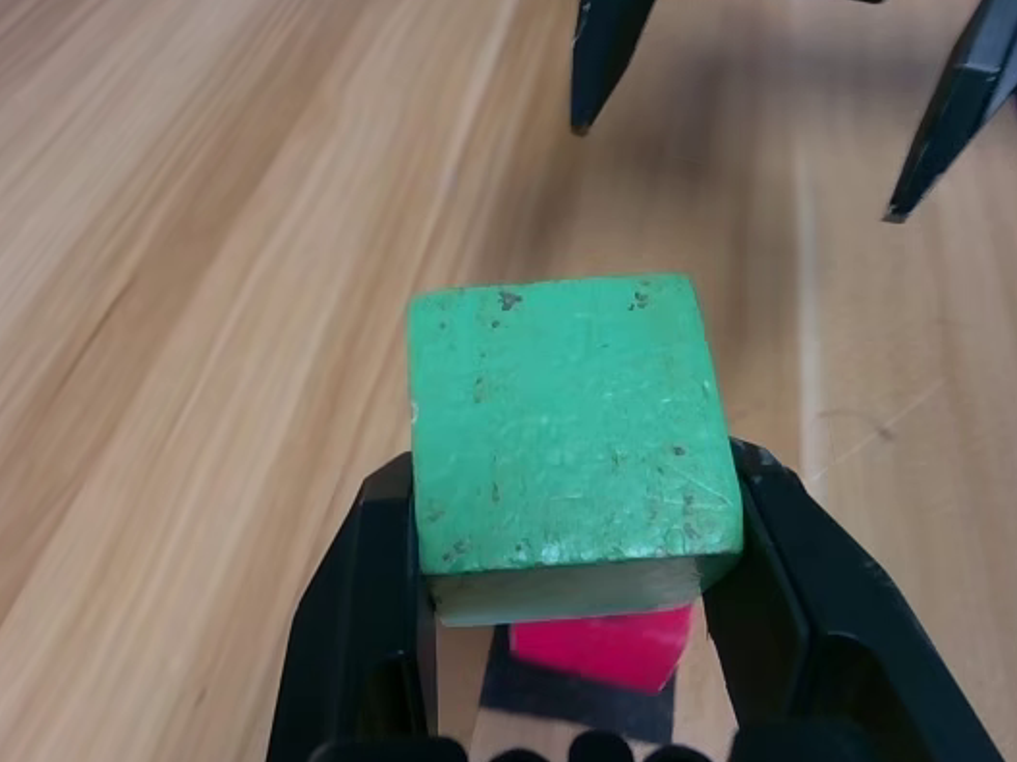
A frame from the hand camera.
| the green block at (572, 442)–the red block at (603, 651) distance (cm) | 10.2 |
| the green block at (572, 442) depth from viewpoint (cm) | 9.5 |
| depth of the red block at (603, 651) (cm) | 18.1 |
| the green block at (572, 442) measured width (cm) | 3.9 |
